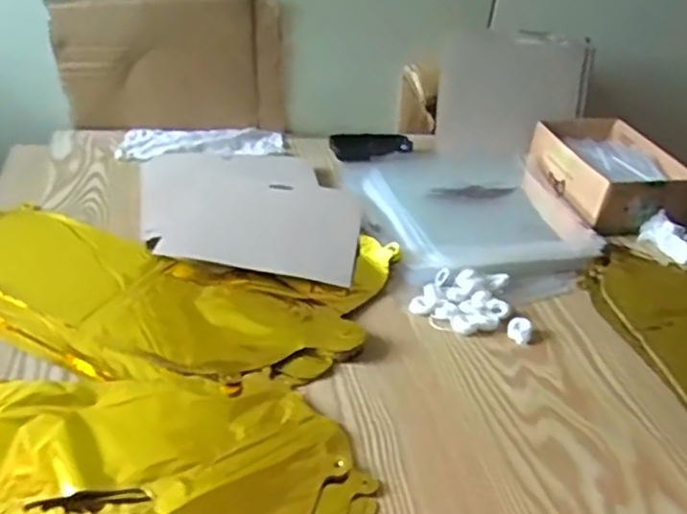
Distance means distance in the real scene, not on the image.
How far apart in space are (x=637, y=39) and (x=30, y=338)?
1.25 m

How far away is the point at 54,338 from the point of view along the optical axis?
0.54 m

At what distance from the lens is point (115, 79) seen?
2.768 ft

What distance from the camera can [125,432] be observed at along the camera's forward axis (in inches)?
18.13

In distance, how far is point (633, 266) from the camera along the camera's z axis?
0.72 meters

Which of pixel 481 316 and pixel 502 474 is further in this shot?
pixel 481 316

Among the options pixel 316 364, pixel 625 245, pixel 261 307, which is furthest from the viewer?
pixel 625 245

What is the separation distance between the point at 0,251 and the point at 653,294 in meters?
0.66

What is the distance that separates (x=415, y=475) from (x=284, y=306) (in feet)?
0.68

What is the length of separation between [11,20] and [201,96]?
9.58 inches

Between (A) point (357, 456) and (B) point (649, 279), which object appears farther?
(B) point (649, 279)

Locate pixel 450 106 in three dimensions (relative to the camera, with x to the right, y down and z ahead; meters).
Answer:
(0.191, -0.268, 1.150)

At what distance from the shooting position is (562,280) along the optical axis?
692 millimetres

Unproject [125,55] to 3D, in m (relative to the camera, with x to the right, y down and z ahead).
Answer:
(-0.279, -0.258, 0.821)

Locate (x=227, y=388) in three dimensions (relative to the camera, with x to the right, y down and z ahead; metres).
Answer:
(-0.090, 0.103, 0.502)

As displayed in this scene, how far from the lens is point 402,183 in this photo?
2.544 ft

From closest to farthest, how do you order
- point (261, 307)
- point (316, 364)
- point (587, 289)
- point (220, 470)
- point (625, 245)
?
point (220, 470), point (316, 364), point (261, 307), point (587, 289), point (625, 245)

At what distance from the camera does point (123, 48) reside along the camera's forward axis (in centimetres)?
81.5

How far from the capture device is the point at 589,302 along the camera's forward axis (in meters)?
0.66

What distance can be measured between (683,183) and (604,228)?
115 millimetres

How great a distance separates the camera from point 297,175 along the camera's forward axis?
0.77 m

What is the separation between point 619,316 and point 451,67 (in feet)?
1.96
